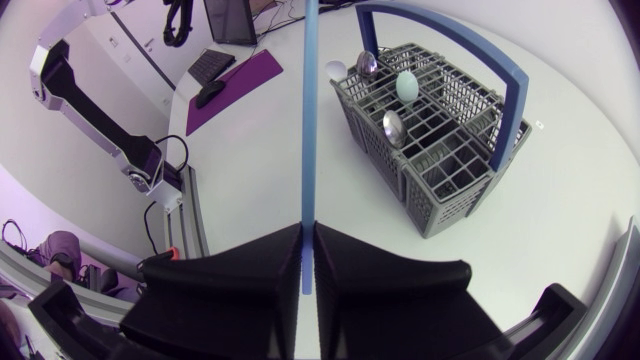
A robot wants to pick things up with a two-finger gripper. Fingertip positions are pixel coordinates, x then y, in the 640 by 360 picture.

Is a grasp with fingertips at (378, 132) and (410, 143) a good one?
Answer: Yes

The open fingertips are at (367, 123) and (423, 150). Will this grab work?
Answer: Yes

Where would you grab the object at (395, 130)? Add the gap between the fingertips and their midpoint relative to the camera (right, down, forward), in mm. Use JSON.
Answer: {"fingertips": [[376, 121], [418, 147]], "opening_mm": 50, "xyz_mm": [77, -31, 194]}

